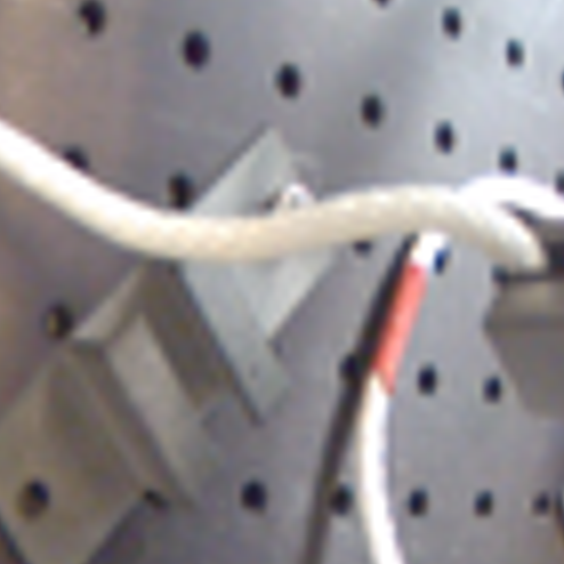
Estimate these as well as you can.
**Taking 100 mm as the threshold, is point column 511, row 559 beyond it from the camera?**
yep

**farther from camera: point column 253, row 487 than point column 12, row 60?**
yep

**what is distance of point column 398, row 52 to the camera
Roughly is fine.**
211 mm

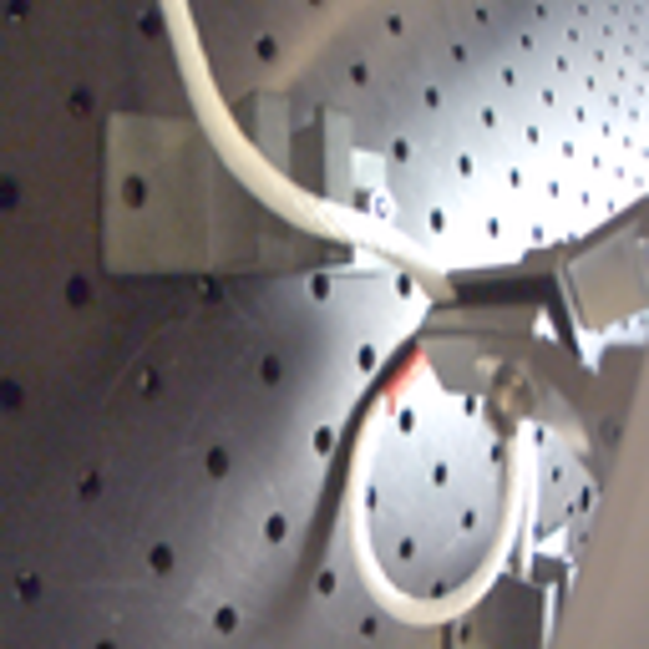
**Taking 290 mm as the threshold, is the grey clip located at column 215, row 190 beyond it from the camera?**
nope

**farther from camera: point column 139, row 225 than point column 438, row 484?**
nope

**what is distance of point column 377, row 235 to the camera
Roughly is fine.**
118 mm

